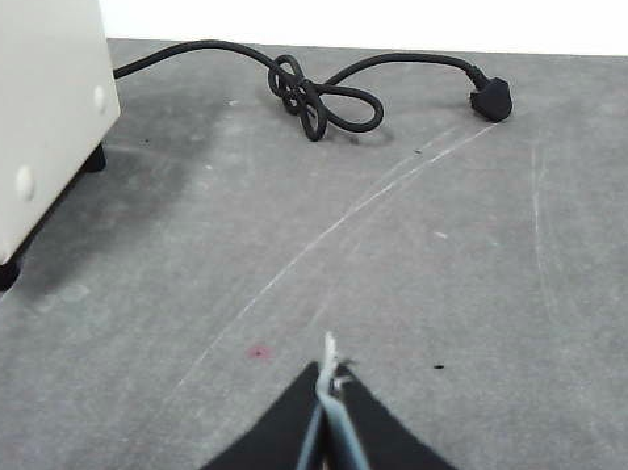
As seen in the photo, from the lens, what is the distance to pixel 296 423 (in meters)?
0.10

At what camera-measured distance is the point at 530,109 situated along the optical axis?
56.0cm

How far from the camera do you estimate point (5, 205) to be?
11.80 inches

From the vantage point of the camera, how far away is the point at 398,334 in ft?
0.99

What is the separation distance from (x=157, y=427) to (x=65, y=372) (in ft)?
0.19

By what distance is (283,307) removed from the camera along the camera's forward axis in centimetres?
31.8

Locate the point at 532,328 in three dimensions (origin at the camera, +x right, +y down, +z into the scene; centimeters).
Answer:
(11.4, 4.9, 30.4)

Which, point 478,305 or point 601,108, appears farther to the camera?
point 601,108

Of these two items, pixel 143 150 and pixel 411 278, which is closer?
pixel 411 278

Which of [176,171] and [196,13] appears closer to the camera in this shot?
[176,171]

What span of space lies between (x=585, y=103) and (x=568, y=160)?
0.14 m

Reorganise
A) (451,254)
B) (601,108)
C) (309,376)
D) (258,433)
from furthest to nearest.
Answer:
(601,108) > (451,254) > (309,376) > (258,433)

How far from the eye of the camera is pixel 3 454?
239 millimetres

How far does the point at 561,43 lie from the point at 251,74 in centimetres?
36.4

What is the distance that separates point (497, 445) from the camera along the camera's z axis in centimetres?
24.4

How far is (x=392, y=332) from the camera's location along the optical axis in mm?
302

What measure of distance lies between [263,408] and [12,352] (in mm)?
127

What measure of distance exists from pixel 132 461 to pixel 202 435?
2.9 cm

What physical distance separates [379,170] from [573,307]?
18.8cm

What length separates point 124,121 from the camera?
0.53 meters

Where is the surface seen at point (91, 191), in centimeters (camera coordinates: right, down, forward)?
(-15.6, -3.1, 42.2)

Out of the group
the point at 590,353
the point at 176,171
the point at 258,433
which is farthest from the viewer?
the point at 176,171

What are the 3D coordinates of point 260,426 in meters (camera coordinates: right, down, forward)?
(-0.009, 0.031, 0.094)
